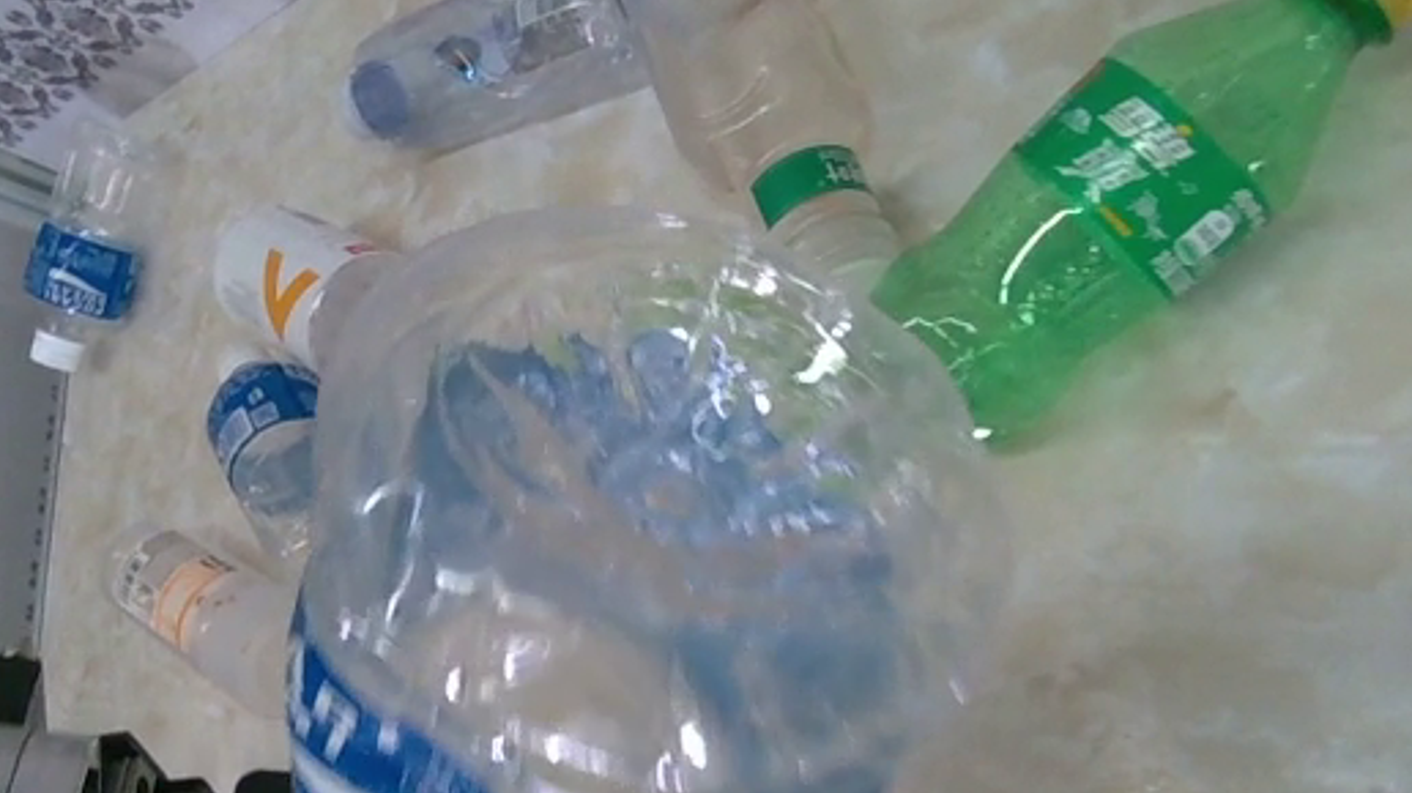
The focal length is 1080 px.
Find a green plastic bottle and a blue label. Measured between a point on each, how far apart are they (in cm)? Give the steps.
Green plastic bottle: pixel (1178, 149), depth ≈ 25.9 cm
Blue label: pixel (77, 274), depth ≈ 68.7 cm
Offset across the image ≈ 47.3 cm
Depth offset = 68.7 - 25.9 = 42.8 cm
Straight-line distance = sqrt(offset across the image^2 + depth offset^2) = sqrt(47.3^2 + 42.8^2) = 63.8 cm
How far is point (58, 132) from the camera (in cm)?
80.2
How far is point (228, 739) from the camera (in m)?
0.578
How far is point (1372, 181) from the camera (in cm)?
28.1
